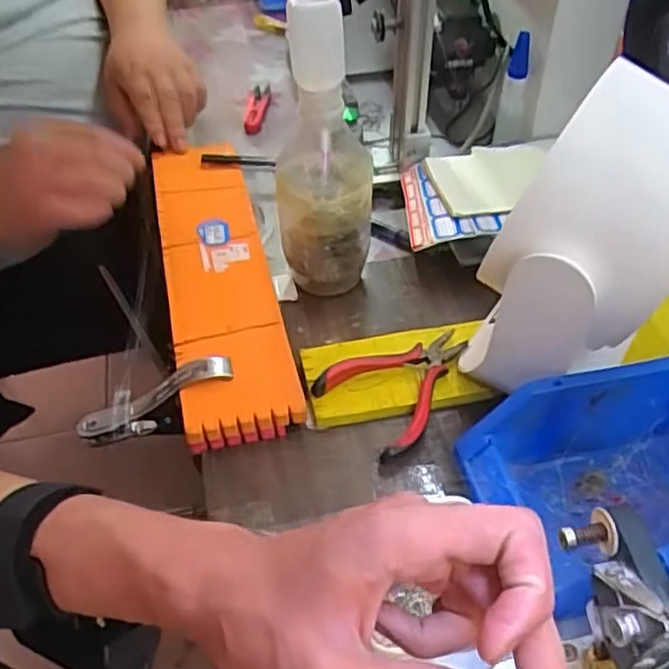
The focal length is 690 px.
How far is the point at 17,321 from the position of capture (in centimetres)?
90.0

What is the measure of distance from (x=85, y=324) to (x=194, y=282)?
0.370 metres

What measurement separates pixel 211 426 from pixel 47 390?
1.859 ft

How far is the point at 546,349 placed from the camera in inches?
16.66

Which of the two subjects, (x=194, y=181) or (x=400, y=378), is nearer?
(x=400, y=378)

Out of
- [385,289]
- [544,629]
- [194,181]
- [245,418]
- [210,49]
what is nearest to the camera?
[544,629]

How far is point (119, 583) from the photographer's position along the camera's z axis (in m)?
0.262

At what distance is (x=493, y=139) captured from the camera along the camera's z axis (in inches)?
27.91

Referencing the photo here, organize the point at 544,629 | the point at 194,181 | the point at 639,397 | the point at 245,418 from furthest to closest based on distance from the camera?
the point at 194,181
the point at 245,418
the point at 639,397
the point at 544,629

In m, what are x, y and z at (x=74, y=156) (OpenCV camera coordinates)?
(-0.197, -0.134, 0.539)

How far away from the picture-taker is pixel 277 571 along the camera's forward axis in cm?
22.9

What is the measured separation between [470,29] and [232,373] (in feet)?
1.472

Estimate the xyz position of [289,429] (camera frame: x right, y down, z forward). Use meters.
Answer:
(-0.032, 0.066, 0.480)

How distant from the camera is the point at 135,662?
31.6 centimetres

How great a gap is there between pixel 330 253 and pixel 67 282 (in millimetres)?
409

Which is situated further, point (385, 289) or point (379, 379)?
point (385, 289)

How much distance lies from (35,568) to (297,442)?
21.9 centimetres

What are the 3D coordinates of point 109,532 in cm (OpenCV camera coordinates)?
(-8.9, 7.9, 27.3)

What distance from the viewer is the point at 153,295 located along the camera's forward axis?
0.790m

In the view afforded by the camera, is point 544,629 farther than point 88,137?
No

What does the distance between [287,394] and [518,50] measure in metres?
0.384

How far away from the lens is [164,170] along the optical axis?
0.711m

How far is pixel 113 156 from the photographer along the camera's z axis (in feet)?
1.739
